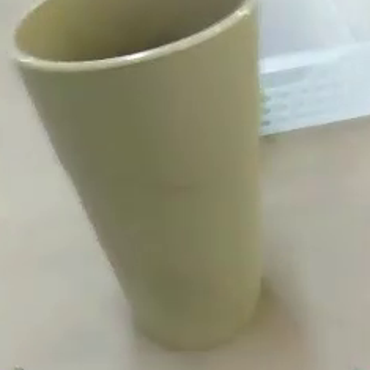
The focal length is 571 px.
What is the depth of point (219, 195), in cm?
19.8
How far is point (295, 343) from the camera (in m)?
0.26
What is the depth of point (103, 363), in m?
0.27
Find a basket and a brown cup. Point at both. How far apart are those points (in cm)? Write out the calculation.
Basket: at (350, 19), depth ≈ 42.6 cm
Brown cup: at (161, 172), depth ≈ 18.0 cm
Offset across the image ≈ 20.2 cm
Depth offset = 42.6 - 18.0 = 24.6 cm
Straight-line distance = √(offset across the image² + depth offset²) = √(20.2² + 24.6²) = 31.8 cm
